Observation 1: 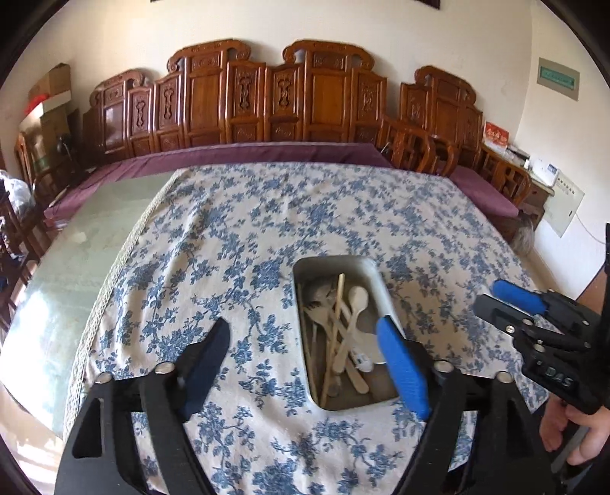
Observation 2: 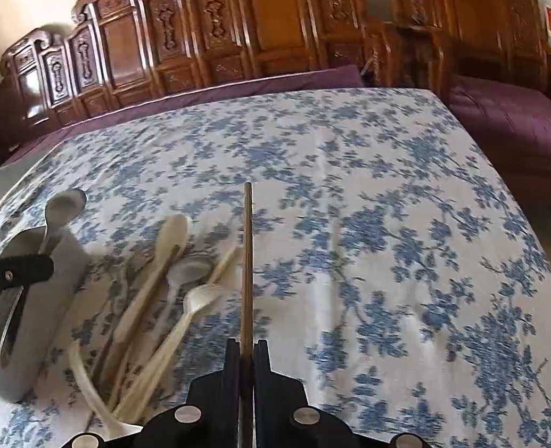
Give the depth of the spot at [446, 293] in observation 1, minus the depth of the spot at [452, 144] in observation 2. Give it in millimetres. -67 millimetres.
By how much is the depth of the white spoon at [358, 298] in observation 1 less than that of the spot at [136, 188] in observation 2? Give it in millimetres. 134 millimetres.
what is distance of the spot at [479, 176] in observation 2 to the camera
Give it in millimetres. 364 millimetres.
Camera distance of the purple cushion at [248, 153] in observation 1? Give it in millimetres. 1052 millimetres.
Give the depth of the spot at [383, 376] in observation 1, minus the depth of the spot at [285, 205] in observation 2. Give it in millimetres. -103 millimetres.
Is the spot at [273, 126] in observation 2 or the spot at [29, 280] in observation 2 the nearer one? The spot at [29, 280] in observation 2.
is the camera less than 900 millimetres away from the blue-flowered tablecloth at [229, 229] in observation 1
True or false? True.
